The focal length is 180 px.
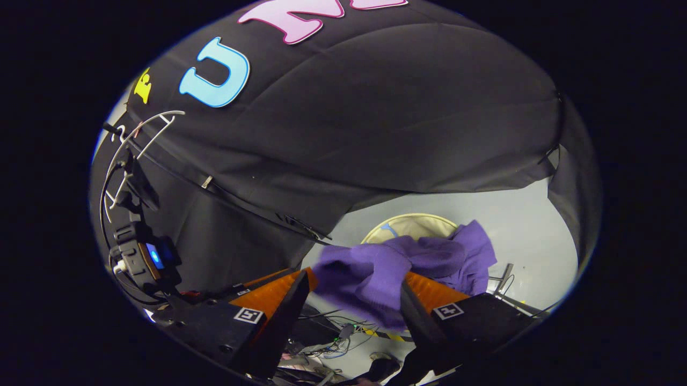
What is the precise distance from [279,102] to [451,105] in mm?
504

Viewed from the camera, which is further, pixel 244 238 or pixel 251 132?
pixel 244 238

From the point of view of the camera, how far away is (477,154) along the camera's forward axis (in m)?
0.495

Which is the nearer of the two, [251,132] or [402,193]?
[251,132]

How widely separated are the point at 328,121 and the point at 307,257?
1.240m

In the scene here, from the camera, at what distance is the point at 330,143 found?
58.6 centimetres

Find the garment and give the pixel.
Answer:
(375,276)

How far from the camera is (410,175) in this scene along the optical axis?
0.702 meters

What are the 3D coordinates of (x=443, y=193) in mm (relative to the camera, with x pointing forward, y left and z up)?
(843, -553, 27)

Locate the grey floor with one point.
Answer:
(531, 235)

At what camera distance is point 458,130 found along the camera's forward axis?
0.429m

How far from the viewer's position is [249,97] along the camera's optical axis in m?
0.385

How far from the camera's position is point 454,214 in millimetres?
745

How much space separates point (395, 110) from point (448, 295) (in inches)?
19.63

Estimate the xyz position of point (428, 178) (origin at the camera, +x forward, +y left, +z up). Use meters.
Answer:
(0.708, -0.379, 0.099)

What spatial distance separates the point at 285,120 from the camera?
48.5cm

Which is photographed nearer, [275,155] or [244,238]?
[275,155]

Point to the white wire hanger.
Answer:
(133, 136)

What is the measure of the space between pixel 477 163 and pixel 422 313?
2.404 ft

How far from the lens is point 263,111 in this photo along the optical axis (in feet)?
1.463
